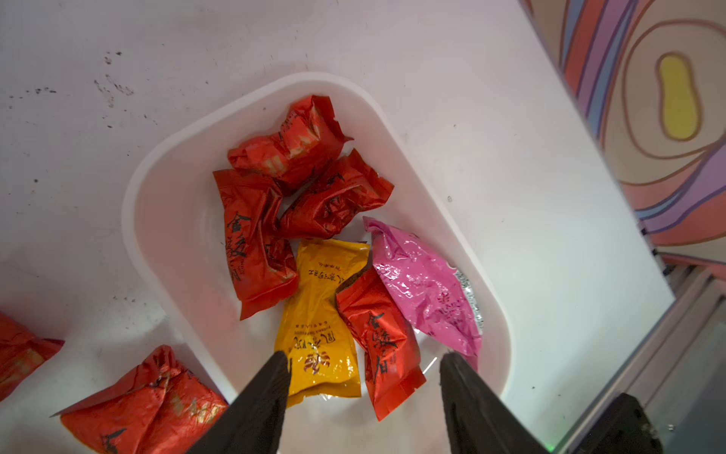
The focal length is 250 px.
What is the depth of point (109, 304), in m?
0.175
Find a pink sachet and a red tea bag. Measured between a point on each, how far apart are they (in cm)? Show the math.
Pink sachet: at (429, 289), depth ≈ 18.9 cm
Red tea bag: at (261, 260), depth ≈ 17.3 cm
Offset across the image ≈ 12.1 cm
Depth offset = 18.9 − 17.3 = 1.6 cm
Straight-line distance = √(offset across the image² + depth offset²) = √(12.1² + 1.6²) = 12.2 cm
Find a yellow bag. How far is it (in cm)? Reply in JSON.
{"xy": [316, 342], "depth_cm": 15.8}
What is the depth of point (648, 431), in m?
0.273
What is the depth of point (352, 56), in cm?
24.2
